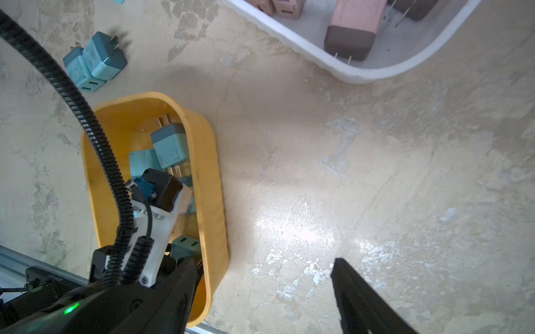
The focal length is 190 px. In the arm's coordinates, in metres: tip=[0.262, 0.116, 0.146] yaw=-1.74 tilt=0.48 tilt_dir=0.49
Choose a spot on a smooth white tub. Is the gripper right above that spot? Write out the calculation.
Smooth white tub: pixel (361, 76)
Where the gripper would land: (300, 202)
Offset right in the image: about 0.049 m
Offset up in the image: about 0.106 m
Image right, in the arm's axes = (cos(yaw), sin(yaw)) = (cos(-1.74), sin(-1.74)) = (-0.168, -0.986)
Image up, in the arm's axes = (-sin(yaw), cos(yaw)) = (0.986, -0.168)
Move = offset right * image right + offset up * image up = 0.049 * (-0.168, -0.986) + 0.106 * (0.986, -0.168) = (0.096, -0.066) m
Target = tip + move = (0.262, 0.116) + (0.096, -0.066) = (0.358, 0.050) m
Distance to move = sqrt(0.096^2 + (-0.066)^2) = 0.116 m
Lined up (within 0.02 m)? 0.116 >= 0.02, so no
